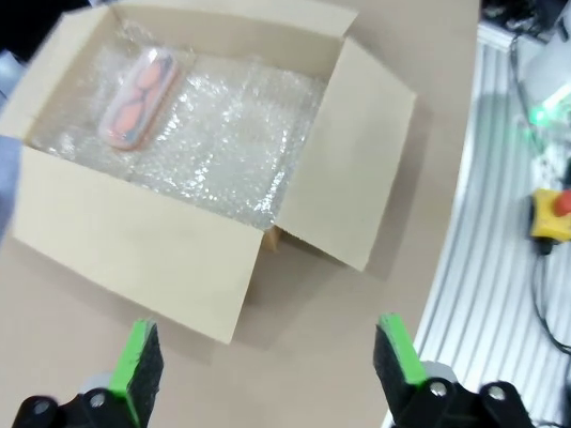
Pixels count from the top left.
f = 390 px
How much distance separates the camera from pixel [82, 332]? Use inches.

About 17.3 in.

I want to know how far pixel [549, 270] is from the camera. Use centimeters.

About 56.7 cm.

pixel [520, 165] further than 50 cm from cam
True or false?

True.

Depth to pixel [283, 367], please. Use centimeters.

About 42.0 cm.

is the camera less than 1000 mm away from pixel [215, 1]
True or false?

True.

